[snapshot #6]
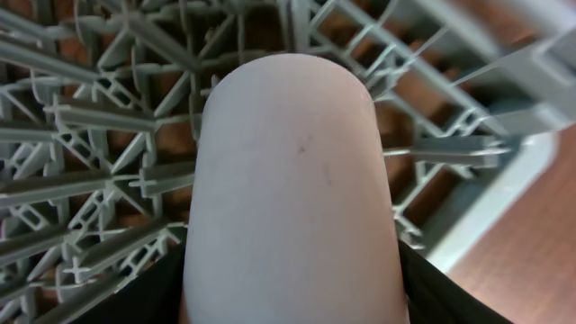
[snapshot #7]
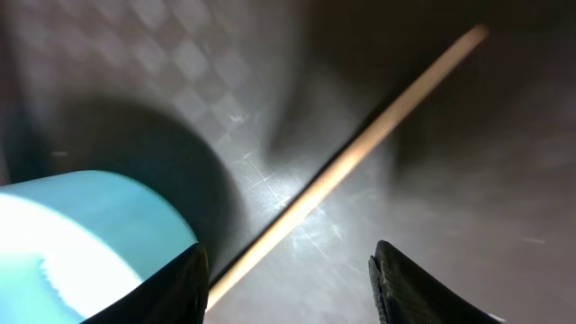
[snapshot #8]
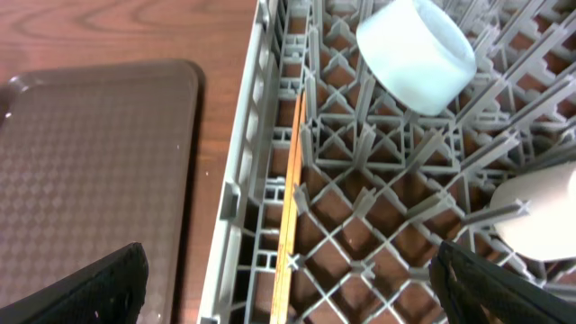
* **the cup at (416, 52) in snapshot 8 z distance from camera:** 23 cm
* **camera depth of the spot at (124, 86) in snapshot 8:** 40 cm
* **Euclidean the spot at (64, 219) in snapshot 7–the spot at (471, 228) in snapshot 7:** 15 cm
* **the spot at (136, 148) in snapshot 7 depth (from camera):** 14 cm
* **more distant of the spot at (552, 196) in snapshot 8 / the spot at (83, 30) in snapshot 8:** the spot at (83, 30) in snapshot 8
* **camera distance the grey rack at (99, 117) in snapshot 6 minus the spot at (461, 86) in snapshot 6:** -4 cm
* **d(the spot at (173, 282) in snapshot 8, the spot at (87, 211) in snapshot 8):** 14 cm
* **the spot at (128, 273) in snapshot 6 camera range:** 22 cm
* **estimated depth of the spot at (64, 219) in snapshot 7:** 10 cm
